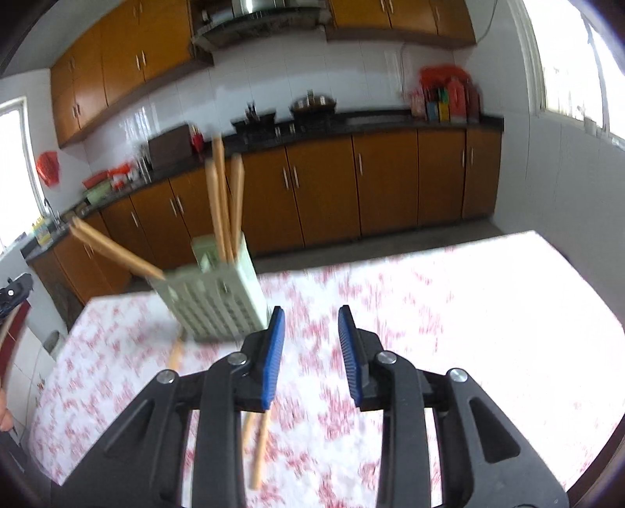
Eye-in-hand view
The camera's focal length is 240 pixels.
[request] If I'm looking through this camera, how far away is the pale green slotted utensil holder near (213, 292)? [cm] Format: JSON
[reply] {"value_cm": 26.1}
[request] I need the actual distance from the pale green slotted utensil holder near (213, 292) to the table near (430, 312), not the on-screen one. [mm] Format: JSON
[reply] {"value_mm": 298}
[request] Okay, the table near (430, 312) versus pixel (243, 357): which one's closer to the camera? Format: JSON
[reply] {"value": "pixel (243, 357)"}
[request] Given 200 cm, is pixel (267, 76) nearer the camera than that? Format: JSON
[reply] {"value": true}
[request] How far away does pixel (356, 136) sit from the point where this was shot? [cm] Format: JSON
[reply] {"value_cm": 120.2}
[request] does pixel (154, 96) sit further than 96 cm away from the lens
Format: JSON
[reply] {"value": true}
